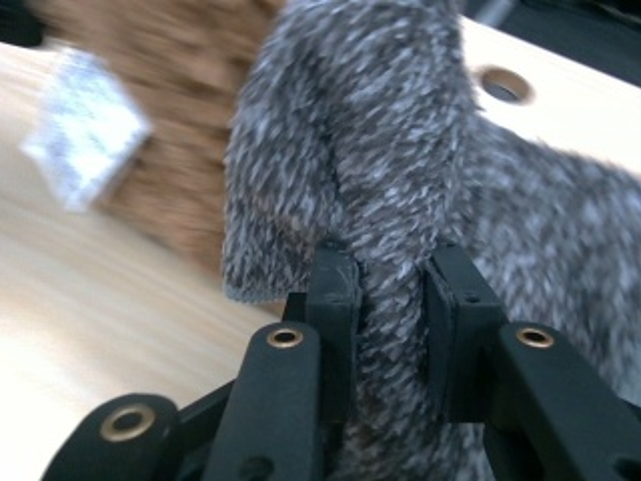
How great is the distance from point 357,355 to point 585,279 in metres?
0.056

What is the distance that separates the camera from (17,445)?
0.181 m

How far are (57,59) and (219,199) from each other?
8.39 inches

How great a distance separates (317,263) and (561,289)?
59 millimetres

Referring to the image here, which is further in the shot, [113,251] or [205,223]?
[113,251]

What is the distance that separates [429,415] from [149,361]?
6.15 inches

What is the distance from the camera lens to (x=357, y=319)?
81 millimetres

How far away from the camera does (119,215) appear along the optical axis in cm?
24.5

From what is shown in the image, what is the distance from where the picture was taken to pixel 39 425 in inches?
7.31

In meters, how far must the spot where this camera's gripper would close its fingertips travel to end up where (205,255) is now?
0.133

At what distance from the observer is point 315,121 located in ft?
0.303

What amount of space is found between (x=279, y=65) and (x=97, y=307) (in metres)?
0.176

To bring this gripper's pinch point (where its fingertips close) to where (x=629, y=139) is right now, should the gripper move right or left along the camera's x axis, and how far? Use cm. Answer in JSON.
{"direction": "right", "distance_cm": 24.1}

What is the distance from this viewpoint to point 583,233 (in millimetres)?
100

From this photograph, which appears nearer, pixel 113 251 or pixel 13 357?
pixel 13 357

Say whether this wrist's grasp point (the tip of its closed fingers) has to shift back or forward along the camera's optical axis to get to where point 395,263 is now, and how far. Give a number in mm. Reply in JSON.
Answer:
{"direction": "back", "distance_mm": 23}

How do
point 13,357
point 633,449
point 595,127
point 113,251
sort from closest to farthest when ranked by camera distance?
point 633,449 → point 13,357 → point 113,251 → point 595,127

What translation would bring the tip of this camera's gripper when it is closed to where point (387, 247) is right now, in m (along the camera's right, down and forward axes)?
(-0.002, -0.005, -0.022)

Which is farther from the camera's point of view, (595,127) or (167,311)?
(595,127)

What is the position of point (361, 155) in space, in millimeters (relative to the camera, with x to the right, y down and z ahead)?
(9, -18, 90)

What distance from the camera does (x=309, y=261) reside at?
4.14 inches

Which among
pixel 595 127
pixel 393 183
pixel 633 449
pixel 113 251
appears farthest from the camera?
pixel 595 127

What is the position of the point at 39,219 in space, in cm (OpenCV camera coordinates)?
(-15.0, -1.1, 24.0)

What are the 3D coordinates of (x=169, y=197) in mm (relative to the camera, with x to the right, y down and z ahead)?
(-70, -20, 207)

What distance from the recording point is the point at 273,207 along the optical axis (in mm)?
96

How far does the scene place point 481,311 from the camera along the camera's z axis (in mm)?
73

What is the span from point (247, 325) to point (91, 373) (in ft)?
0.233
